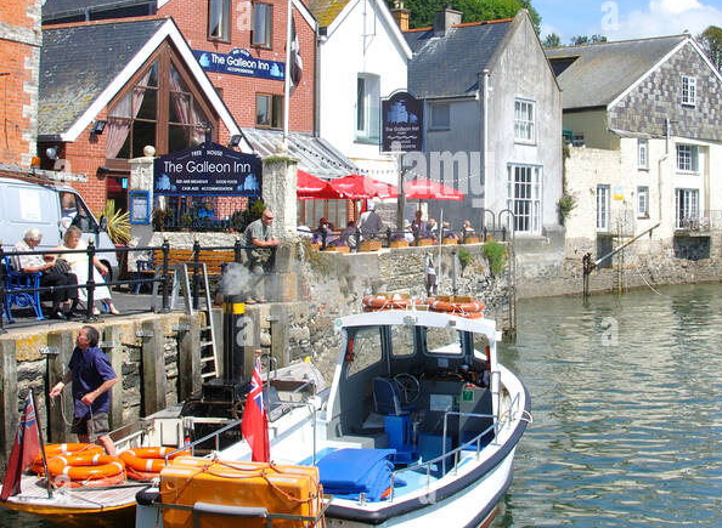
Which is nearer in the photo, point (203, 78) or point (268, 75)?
point (203, 78)

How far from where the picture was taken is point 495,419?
13.6 m

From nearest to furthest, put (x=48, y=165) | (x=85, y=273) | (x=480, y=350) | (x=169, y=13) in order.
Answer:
(x=480, y=350) → (x=85, y=273) → (x=48, y=165) → (x=169, y=13)

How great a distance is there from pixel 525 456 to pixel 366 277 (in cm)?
913

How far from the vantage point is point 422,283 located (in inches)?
1141

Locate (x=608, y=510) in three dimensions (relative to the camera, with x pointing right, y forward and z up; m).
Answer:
(3.43, 14.40, -3.41)

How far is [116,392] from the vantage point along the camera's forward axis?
16.2 m

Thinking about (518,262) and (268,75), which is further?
(518,262)

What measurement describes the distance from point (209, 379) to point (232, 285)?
3659 mm

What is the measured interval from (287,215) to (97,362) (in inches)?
334

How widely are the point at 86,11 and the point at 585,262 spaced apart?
23.2 m

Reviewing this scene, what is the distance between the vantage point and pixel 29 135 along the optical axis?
23.3m

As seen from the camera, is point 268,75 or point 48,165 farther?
point 268,75

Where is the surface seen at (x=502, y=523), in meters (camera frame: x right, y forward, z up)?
(1.89, 13.93, -3.45)

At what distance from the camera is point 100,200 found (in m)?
26.9

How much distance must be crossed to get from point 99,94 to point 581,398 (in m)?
13.9

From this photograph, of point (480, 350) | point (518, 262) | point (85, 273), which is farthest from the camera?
point (518, 262)

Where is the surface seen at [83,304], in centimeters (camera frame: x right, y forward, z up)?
(-467, 1808, -67)

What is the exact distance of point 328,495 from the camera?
10.7 meters

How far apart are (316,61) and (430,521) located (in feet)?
92.2

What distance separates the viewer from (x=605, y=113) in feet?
159

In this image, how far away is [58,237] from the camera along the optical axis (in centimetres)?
1939

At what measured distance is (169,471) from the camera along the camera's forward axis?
34.2 feet
